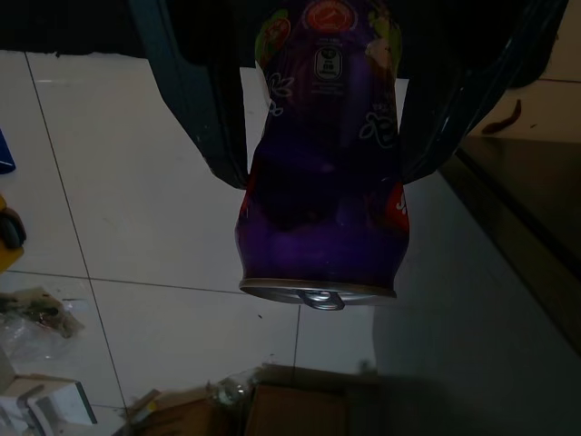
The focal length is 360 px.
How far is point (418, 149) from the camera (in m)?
0.090
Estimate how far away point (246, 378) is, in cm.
92.8
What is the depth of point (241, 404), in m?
0.930
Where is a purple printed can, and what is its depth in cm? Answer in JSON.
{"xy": [323, 224], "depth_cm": 8.8}
